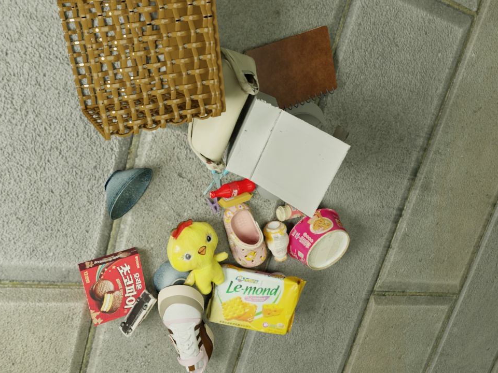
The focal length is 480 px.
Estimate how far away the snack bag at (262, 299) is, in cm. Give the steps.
Endpoints: (212, 292), (295, 307)
True span ≈ 22.1 cm
Span in the image = √((295 − 212)² + (307 − 292)²) = 84 px
Depth = focal length × true span ÷ span in the image = 480 × 22.1 ÷ 84 = 126.3 cm
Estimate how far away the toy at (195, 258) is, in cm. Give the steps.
Endpoints: (179, 223), (221, 283)
True span ≈ 17.7 cm
Span in the image = √((221 − 179)² + (283 − 223)²) = 73 px
Depth = focal length × true span ÷ span in the image = 480 × 17.7 ÷ 73 = 116.4 cm
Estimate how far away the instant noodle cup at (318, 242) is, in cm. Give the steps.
Endpoints: (289, 239), (349, 239)
True span ≈ 16.5 cm
Span in the image = 349 − 289 = 60 px
Depth = focal length × true span ÷ span in the image = 480 × 16.5 ÷ 60 = 132.0 cm
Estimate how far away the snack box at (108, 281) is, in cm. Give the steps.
Endpoints: (106, 255), (124, 316)
True span ≈ 14.9 cm
Span in the image = √((124 − 106)² + (316 − 255)²) = 64 px
Depth = focal length × true span ÷ span in the image = 480 × 14.9 ÷ 64 = 111.8 cm
